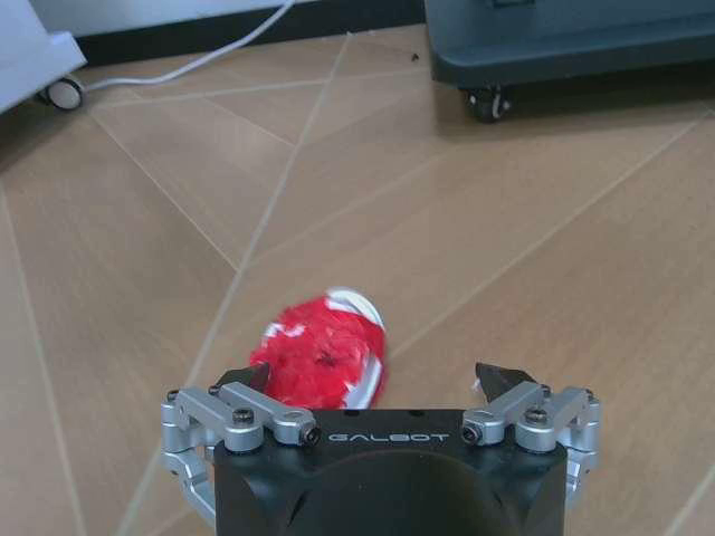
The estimated distance from the stand at (559, 46) to pixel (58, 85) is 71 cm.
The z-distance from the camera to pixel (199, 229) is 38 cm.
Of pixel (111, 213) and the floor at (503, 223), the more distant from the viewpoint is pixel (111, 213).
The distance from the camera to the stand at (559, 46) is 35 cm.
Judging by eye, pixel (37, 48) is 59 cm from the camera.
Of pixel (58, 85) and pixel (594, 155), the lower depth value goes to pixel (594, 155).
